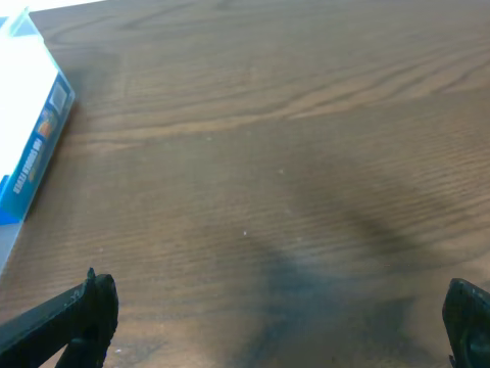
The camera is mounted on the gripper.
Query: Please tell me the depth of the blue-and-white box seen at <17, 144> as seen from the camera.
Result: 27.9 centimeters
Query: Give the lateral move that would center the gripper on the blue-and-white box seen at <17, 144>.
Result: left 22.4 centimeters
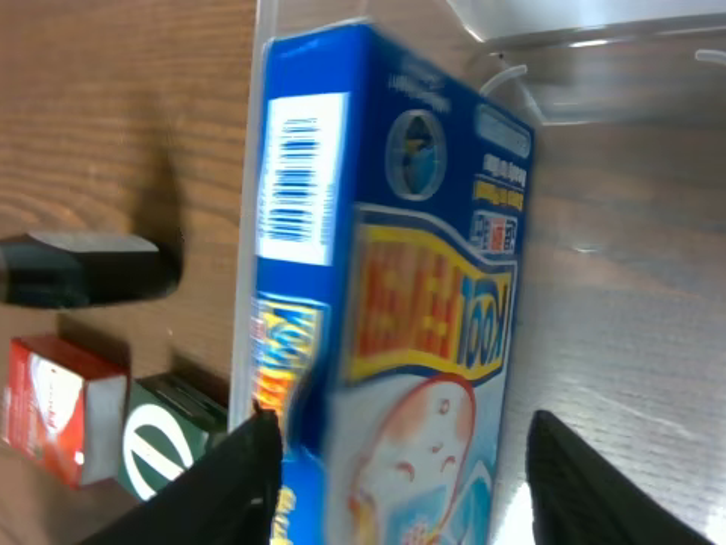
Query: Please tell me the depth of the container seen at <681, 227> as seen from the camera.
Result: 16.1 centimeters
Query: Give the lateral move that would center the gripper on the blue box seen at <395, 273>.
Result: left 0.2 centimeters
